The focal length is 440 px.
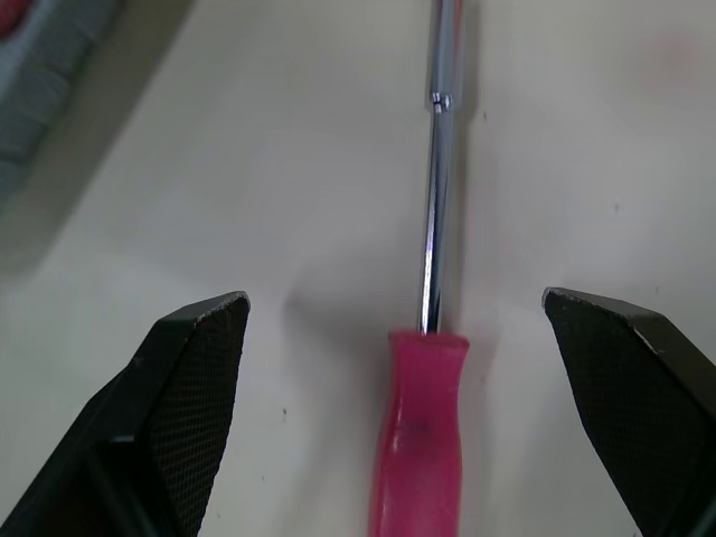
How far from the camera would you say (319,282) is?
0.367ft

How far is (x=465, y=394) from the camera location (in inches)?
4.16

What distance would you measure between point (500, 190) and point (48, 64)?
116 millimetres

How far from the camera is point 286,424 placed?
0.110 metres

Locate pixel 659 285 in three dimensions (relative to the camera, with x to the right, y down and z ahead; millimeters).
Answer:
(73, 4, 105)

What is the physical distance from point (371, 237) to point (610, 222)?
0.059 meters

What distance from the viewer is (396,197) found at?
11.1 cm

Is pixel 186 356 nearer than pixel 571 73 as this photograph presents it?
Yes

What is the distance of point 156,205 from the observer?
0.115 metres

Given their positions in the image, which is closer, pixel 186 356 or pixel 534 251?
pixel 186 356

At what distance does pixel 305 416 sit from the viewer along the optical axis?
0.110 meters

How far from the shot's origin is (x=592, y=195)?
0.108m

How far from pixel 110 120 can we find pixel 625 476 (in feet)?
0.458

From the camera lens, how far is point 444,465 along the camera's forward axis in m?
0.098

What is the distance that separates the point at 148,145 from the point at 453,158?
80 millimetres

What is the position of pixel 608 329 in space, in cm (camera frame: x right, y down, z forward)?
(4.4, 1.0, 7.6)

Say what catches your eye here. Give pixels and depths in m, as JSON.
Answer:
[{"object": "pink-handled screwdriver", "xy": [416, 425], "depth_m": 0.099}]
